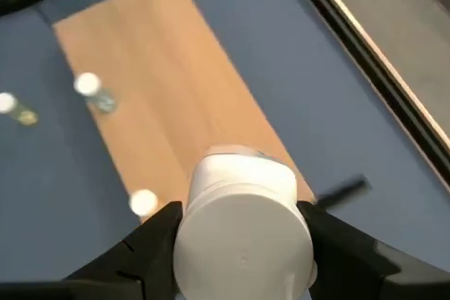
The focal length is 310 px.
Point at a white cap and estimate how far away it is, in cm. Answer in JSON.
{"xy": [87, 85], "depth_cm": 35.6}
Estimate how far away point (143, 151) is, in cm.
39.7
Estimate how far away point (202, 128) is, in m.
0.40
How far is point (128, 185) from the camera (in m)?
0.39
